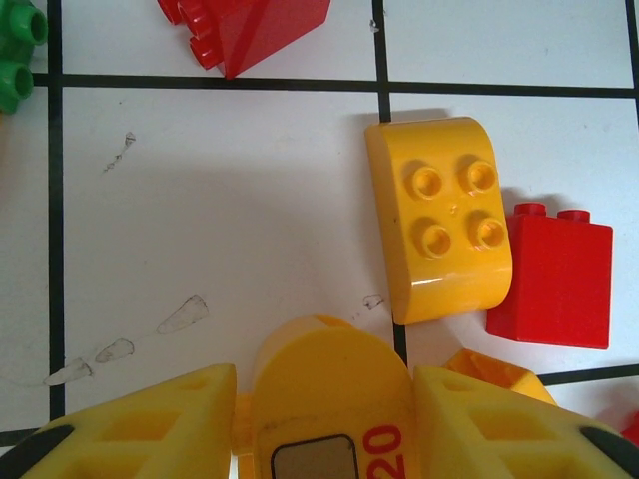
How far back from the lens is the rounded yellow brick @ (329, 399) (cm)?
Approx. 8.9 centimeters.

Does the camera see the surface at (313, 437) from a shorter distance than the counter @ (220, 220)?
Yes.

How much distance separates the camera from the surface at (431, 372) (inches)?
Approx. 3.4 inches.

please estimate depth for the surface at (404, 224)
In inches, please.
Approx. 4.3 inches.

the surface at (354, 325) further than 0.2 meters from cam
No.

